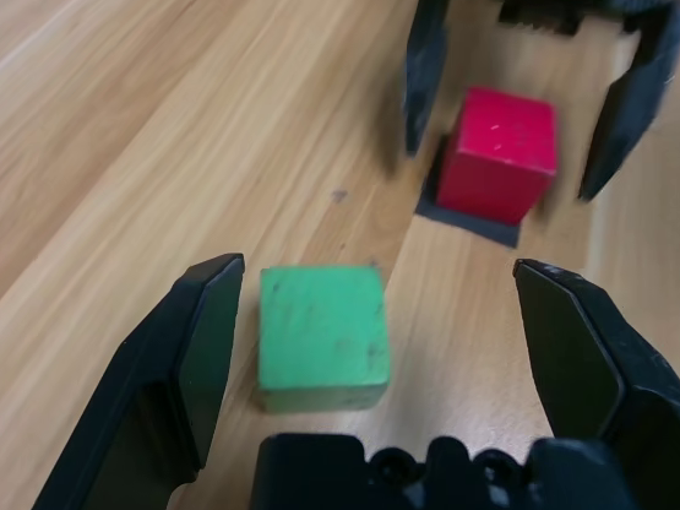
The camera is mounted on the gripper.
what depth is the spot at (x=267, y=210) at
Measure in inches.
8.6
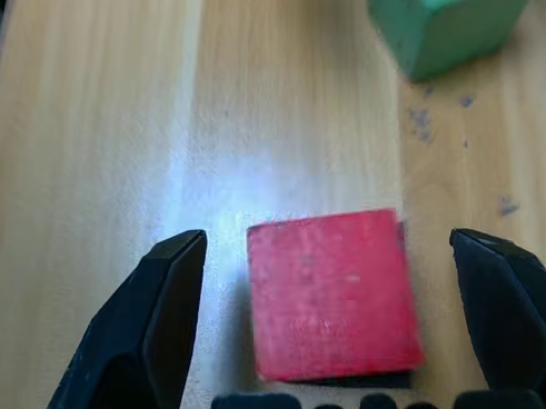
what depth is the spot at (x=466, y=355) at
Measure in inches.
5.1
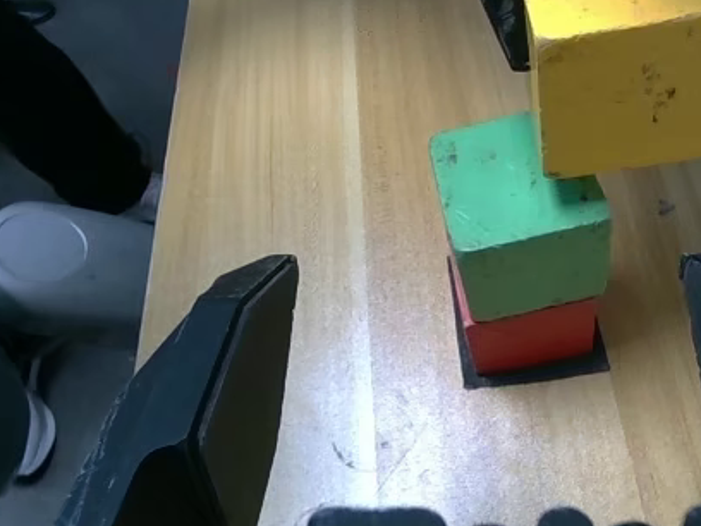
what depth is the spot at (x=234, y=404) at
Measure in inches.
3.7
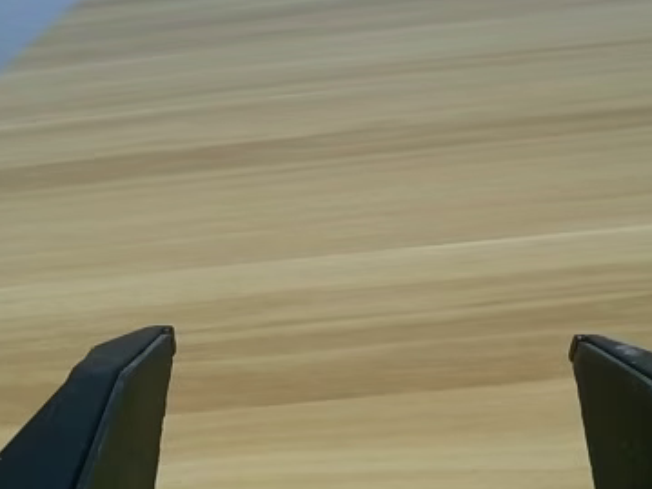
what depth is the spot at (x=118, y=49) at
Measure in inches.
25.4
